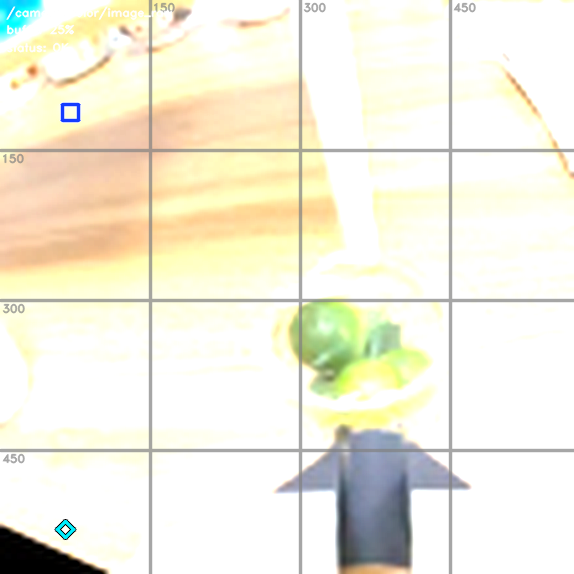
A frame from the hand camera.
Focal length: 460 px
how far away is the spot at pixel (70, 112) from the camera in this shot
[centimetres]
48.2
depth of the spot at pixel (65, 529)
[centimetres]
18.0
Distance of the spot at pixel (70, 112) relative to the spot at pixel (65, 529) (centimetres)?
46.9
